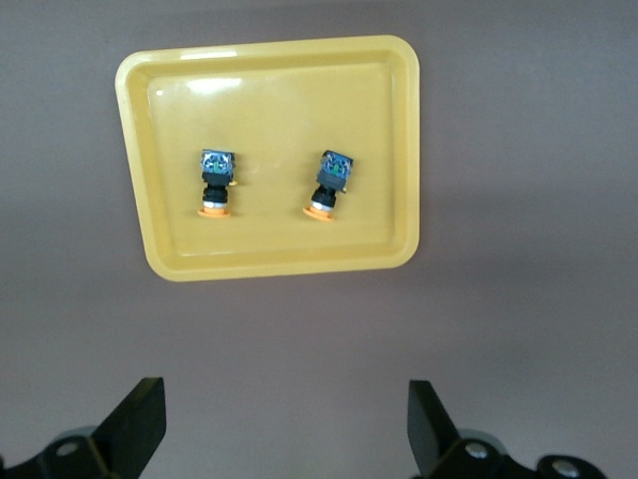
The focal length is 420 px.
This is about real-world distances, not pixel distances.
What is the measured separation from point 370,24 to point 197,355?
0.475 meters

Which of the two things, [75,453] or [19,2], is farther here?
[19,2]

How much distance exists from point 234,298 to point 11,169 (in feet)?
1.034

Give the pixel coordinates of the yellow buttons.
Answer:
(217,179)

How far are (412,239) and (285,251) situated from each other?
0.161 m

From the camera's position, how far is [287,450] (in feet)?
2.023

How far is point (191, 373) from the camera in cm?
57.9

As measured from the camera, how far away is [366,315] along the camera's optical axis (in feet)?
1.834

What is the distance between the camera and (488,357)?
58.0 cm

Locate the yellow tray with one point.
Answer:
(274,99)

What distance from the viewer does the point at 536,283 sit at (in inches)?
21.68

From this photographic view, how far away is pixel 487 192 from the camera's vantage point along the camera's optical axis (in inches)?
20.35

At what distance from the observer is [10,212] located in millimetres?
515

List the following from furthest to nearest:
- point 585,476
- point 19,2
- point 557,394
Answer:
point 557,394 → point 19,2 → point 585,476

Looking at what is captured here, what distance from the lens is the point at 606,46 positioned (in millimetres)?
474

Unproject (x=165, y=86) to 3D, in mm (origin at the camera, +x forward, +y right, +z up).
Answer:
(478, -178, 178)

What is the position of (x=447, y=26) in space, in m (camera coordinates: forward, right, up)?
(0.466, 0.146, 0.242)

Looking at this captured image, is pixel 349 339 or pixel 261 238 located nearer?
pixel 261 238

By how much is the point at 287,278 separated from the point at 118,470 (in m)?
0.429
